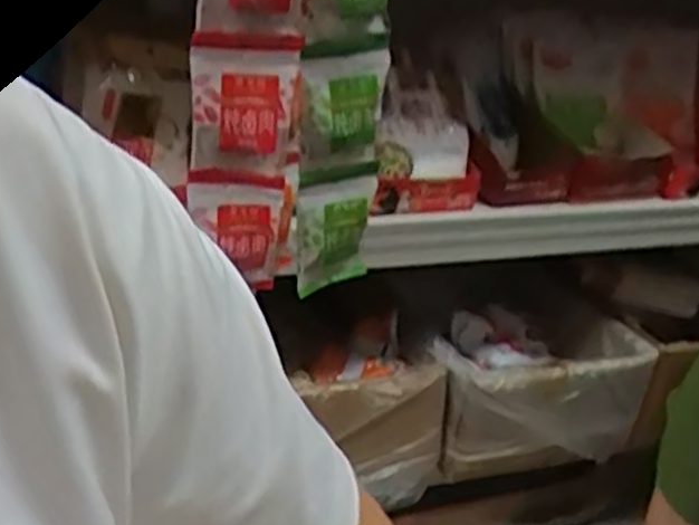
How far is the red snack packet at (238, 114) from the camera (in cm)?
71.0
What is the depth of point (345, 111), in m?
0.75
